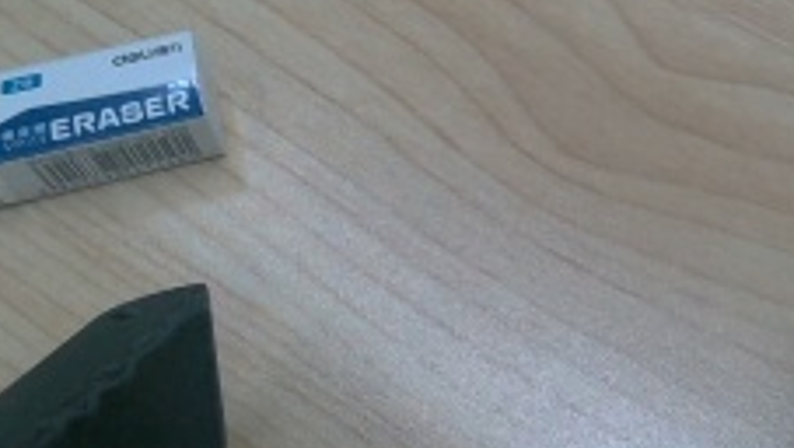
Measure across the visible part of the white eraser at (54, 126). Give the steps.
Real span: about 1.9 cm
Endpoints: (41, 65), (69, 192)
Span in pixels = sqrt((69 - 41)^2 + (192 - 65)^2) = 130 px
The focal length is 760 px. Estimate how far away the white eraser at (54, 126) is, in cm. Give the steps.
Depth = focal length * real span / span in pixels = 760 * 1.9 / 130 = 11.1 cm
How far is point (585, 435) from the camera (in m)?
0.101
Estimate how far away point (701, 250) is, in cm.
11.4
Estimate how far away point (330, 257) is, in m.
0.113
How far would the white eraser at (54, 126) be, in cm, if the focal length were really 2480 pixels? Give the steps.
Depth = focal length * real span / span in pixels = 2480 * 1.9 / 130 = 36.2 cm
